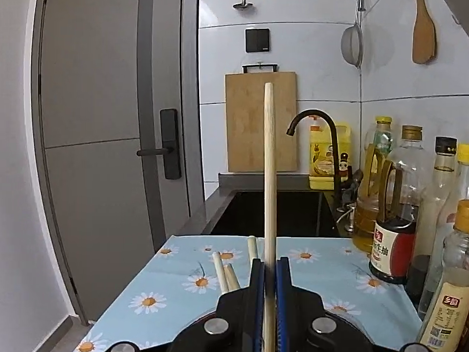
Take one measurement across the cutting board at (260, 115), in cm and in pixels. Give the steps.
Physical size ≈ 36.0 cm
Edges: (260, 72), (262, 170)
Size in the image = √((262 − 260)² + (170 − 72)²) = 98 px
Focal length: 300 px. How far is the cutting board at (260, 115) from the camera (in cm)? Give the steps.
Distance from the camera = focal length × physical size ÷ size in the image = 300 × 36.0 ÷ 98 = 110.2 cm
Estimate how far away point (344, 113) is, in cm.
104.7
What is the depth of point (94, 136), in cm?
116.0
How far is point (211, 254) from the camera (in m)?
0.590
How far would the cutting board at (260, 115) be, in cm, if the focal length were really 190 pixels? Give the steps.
Distance from the camera = focal length × physical size ÷ size in the image = 190 × 36.0 ÷ 98 = 69.8 cm
